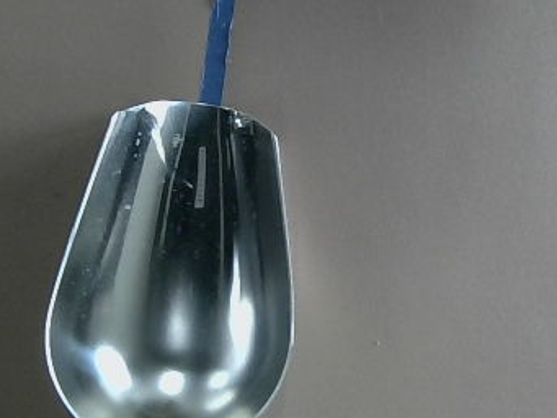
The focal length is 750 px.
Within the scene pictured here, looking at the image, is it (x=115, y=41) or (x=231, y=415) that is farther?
(x=115, y=41)

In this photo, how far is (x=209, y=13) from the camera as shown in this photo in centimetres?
34.3

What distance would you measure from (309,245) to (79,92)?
0.410 ft

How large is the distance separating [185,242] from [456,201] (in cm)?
12.5

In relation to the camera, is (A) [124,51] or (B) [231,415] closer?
(B) [231,415]

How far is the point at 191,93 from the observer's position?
0.343m

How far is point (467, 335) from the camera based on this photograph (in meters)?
0.347

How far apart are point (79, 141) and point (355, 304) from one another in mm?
146

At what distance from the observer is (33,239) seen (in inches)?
13.43

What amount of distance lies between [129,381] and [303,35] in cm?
17.0

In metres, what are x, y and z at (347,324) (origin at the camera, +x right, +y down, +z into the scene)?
(0.031, 0.053, 0.345)

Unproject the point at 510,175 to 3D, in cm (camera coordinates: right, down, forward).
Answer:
(10.6, -1.5, 34.7)

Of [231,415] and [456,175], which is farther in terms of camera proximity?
[456,175]

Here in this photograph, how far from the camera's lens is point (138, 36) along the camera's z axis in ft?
1.121

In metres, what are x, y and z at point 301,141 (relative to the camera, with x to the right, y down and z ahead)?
(0.010, -0.031, 0.344)

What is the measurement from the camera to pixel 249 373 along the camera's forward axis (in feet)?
1.021

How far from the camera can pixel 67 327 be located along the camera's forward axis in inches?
11.91

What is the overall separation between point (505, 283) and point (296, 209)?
0.335ft

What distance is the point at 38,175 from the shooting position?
0.341 metres

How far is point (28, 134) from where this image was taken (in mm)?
341

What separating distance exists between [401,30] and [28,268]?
200 mm
